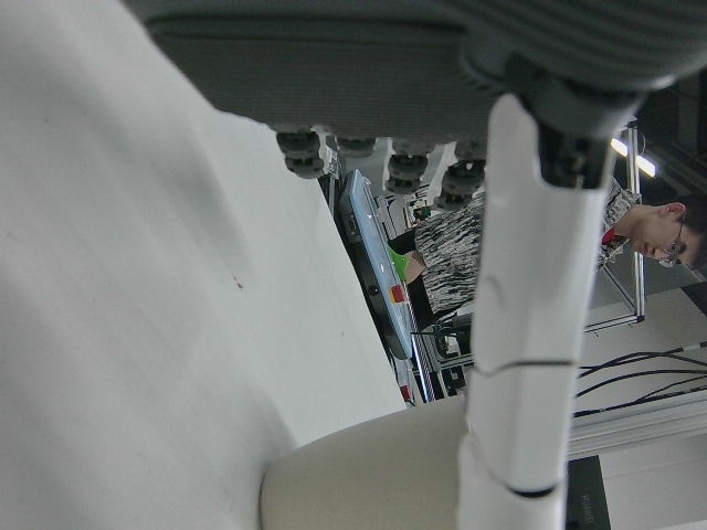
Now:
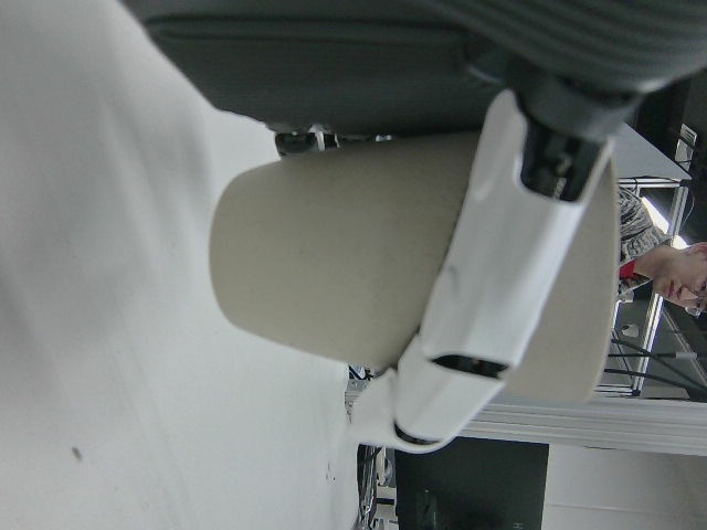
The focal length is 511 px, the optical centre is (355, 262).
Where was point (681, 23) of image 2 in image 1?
on the gripper
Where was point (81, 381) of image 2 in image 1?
out of view
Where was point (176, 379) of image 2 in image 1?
out of view
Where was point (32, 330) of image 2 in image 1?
out of view
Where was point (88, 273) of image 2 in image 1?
out of view
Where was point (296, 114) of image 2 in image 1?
on the gripper
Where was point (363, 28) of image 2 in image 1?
on the gripper
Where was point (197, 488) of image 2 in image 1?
out of view
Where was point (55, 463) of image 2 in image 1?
out of view
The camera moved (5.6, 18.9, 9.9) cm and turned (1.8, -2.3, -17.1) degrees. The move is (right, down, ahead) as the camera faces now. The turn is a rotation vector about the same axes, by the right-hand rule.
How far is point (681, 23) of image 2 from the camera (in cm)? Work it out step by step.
In image 1: it moves with the camera, so can't triangulate
Depth ≈ 6.2 cm
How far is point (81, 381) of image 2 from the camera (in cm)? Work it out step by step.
In image 1: out of view, so can't triangulate
Depth ≈ 21.3 cm
